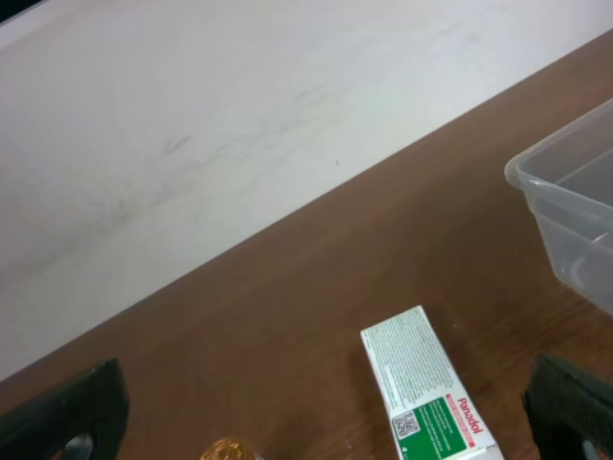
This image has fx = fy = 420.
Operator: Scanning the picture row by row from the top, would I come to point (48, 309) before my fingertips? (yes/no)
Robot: Yes.
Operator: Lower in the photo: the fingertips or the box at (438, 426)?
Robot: The box at (438, 426).
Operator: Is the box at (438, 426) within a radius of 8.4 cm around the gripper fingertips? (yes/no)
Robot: No.
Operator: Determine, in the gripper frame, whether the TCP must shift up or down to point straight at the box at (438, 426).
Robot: Down.
